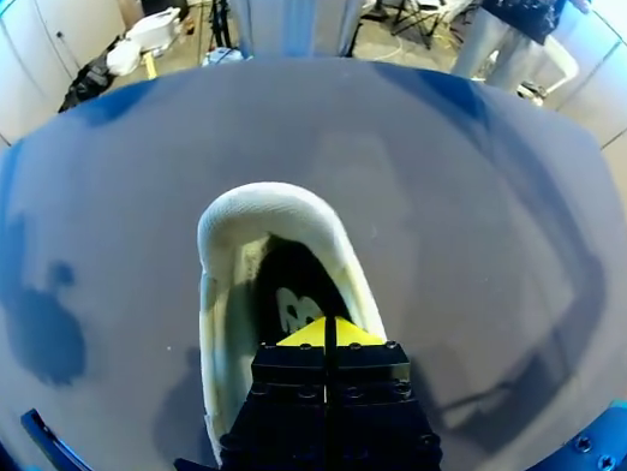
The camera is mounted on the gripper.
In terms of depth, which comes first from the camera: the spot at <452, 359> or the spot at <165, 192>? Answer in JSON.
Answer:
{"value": "spot at <452, 359>"}
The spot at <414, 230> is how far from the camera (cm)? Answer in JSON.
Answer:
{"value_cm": 19.8}
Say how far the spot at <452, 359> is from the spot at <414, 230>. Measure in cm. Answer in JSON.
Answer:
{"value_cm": 11.5}
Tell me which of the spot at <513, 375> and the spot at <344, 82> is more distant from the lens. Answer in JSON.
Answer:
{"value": "spot at <344, 82>"}
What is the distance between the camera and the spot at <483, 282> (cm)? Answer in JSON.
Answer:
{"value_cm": 18.7}
